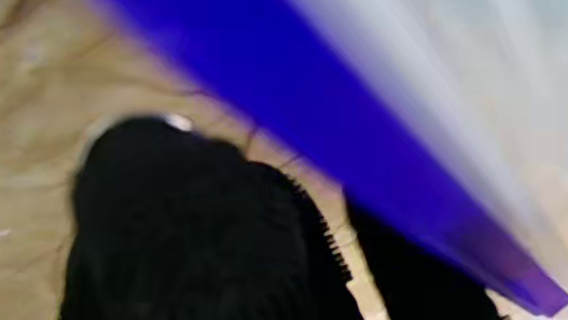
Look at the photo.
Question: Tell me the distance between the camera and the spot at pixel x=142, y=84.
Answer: 0.139 meters

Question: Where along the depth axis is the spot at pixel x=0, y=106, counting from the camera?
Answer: 0.133 meters

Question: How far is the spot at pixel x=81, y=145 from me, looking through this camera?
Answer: 0.146 meters

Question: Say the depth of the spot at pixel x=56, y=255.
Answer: 0.170 meters

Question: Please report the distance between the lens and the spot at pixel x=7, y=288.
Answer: 0.173 meters

